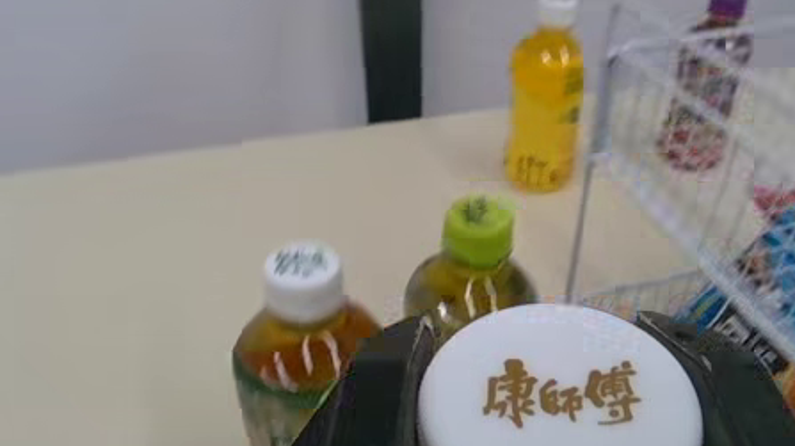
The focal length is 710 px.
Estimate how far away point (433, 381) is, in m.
0.08
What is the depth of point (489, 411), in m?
0.07
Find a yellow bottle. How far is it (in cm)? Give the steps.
Location: (546, 57)
Endpoints: (513, 90), (582, 94)
Apparent size = √((582 - 513)² + (94 - 90)²) = 69 px
True size ≈ 5.5 cm
Depth = focal length · true size / apparent size = 710 · 5.5 / 69 = 56.6 cm
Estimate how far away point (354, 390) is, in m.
0.07
